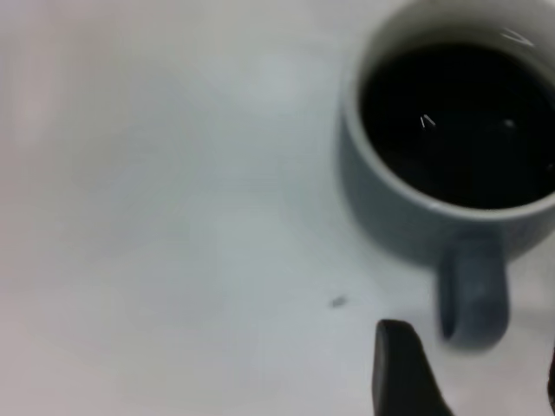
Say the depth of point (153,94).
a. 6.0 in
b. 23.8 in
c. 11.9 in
c.
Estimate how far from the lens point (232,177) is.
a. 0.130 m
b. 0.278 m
b.
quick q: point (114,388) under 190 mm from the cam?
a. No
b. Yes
a.
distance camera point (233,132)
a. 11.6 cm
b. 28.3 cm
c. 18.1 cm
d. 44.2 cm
b.
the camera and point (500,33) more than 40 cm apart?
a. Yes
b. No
b.
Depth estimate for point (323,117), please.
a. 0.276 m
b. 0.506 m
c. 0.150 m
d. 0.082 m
a.
